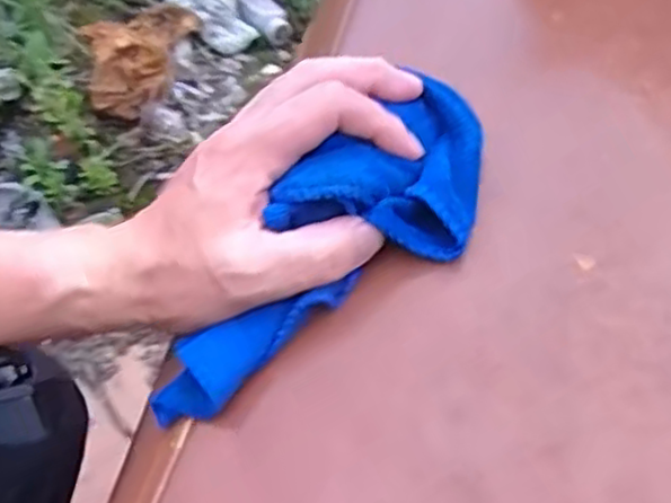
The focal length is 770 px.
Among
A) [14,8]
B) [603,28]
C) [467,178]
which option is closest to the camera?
[467,178]

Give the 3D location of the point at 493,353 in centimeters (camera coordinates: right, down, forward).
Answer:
(6.0, 3.8, 29.0)

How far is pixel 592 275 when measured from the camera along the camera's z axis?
31.2 centimetres

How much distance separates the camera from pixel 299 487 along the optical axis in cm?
26.5

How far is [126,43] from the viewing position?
1.130 meters

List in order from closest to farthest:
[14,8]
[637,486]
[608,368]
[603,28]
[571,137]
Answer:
[637,486] < [608,368] < [571,137] < [603,28] < [14,8]

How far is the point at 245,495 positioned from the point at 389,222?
11.8 centimetres

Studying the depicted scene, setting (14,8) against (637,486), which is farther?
(14,8)

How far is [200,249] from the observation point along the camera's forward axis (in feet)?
0.981

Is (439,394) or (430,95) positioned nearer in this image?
(439,394)

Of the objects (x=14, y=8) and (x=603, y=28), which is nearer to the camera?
(x=603, y=28)

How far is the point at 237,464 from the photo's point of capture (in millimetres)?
276

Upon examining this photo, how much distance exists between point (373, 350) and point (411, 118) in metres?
0.113

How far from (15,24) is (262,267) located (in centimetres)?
108.4

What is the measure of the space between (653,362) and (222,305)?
6.44 inches

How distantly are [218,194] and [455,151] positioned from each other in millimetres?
104

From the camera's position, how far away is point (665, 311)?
30.3 centimetres

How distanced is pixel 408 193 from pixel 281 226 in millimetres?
53

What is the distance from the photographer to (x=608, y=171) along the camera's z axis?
0.348 meters

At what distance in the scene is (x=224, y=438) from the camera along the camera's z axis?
0.285 metres

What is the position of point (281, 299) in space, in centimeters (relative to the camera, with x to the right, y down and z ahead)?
(-2.1, 1.9, 29.8)

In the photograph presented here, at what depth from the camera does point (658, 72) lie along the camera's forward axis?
1.312 ft

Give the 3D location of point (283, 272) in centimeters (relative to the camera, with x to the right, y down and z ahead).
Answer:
(-2.0, 0.8, 29.1)
